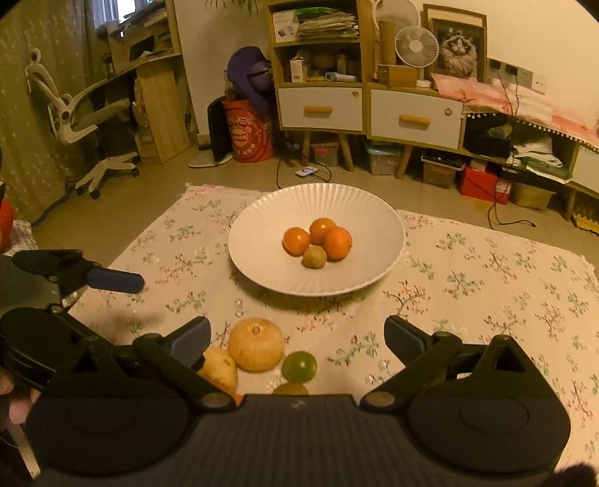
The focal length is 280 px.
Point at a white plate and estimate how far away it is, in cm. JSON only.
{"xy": [375, 227], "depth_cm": 34.8}
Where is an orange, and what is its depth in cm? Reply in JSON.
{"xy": [337, 242], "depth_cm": 32.0}
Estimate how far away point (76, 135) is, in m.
1.137
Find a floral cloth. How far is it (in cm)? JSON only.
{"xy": [475, 283], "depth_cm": 28.9}
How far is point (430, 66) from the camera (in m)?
0.886
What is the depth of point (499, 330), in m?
0.236
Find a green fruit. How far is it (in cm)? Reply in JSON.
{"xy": [300, 366], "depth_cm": 22.7}
